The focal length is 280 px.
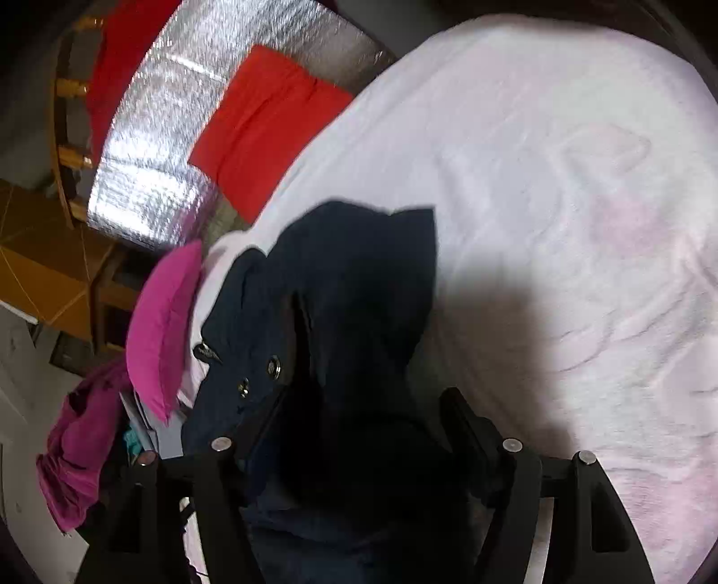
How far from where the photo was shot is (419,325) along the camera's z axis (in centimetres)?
13.5

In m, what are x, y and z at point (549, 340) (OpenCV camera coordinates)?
(0.075, 0.010, 0.092)

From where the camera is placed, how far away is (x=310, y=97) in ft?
1.456

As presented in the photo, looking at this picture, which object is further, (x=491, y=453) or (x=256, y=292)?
(x=256, y=292)

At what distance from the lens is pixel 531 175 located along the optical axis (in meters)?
0.112

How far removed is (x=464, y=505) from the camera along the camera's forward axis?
0.279 ft

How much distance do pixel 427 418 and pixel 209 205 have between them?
93.1 centimetres

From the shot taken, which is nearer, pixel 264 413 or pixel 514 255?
pixel 264 413

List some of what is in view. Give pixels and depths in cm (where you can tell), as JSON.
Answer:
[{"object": "blanket", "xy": [583, 224], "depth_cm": 8.8}, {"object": "purple garment", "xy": [76, 449]}]

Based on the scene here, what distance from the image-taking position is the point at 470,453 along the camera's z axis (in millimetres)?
77

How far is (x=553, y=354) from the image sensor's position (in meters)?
0.089

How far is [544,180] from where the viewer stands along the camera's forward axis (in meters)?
0.106

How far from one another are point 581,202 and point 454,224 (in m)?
0.073

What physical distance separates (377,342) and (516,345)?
0.200ft

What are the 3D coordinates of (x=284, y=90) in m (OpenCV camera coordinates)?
(-0.176, -0.499, 0.444)

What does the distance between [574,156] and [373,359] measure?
0.476ft

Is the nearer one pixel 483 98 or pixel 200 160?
pixel 483 98

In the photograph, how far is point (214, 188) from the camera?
2.362 ft
